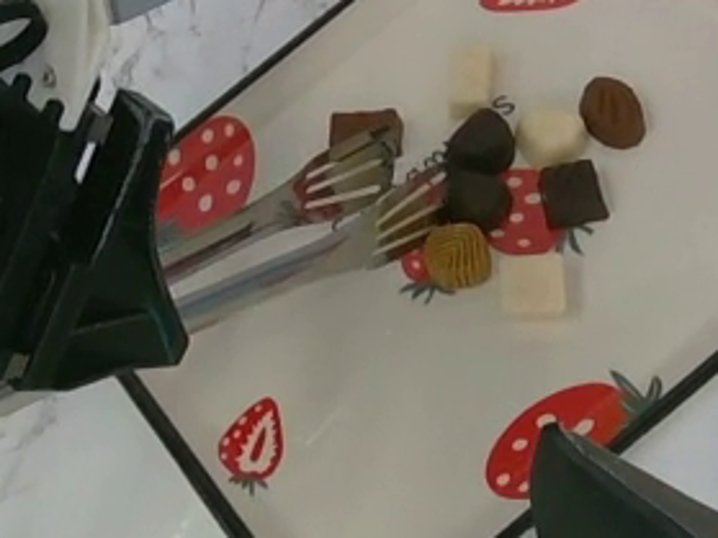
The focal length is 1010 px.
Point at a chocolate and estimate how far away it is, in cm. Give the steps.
Pixel: (482, 145)
Edge pixels: (449, 141), (513, 141)
Span in the image = 513 − 449 = 64 px
True span ≈ 3.0 cm
Distance = focal length × true span / span in the image = 1010 × 3.0 / 64 = 47.3 cm
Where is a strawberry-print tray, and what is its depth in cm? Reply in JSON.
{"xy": [356, 423], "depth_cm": 44.9}
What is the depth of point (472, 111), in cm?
48.7
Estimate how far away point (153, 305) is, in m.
0.36
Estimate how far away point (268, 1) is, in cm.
56.3
